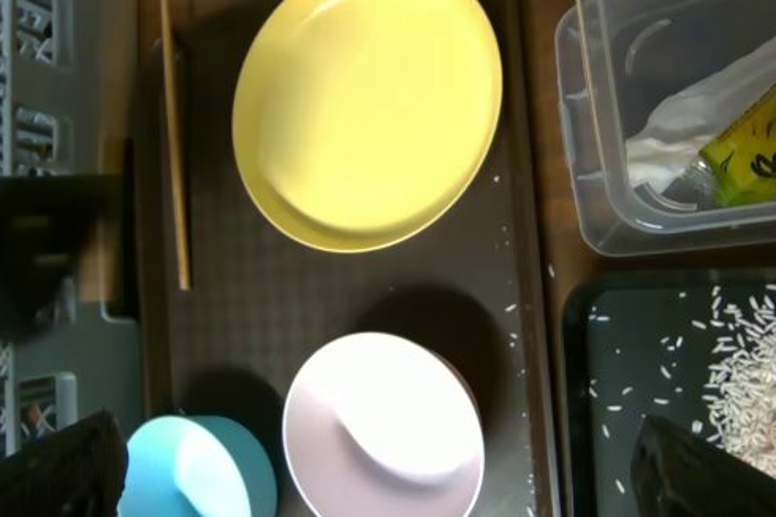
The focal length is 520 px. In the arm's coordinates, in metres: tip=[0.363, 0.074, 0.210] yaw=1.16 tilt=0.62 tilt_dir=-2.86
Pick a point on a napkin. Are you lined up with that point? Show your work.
Napkin: pixel (686, 116)
Where the gripper would land if lowered vertically: (532, 346)
Offset right in the image ≈ 0.075 m
Offset up in the image ≈ 0.114 m
Image right, in the arm's axes = (cos(yaw), sin(yaw)) = (cos(1.16), sin(1.16)) = (0.399, 0.917)
Image up, in the arm's axes = (-sin(yaw), cos(yaw)) = (-0.917, 0.399)
Move = offset right · image right + offset up · image up = 0.075 · (0.399, 0.917) + 0.114 · (-0.917, 0.399) = (-0.075, 0.114) m
New position = tip + move = (0.363, 0.074) + (-0.075, 0.114) = (0.288, 0.188) m
Distance to move = √((-0.075)² + 0.114²) = 0.136 m
Lined up (within 0.02 m)? 0.136 ≥ 0.02, so no
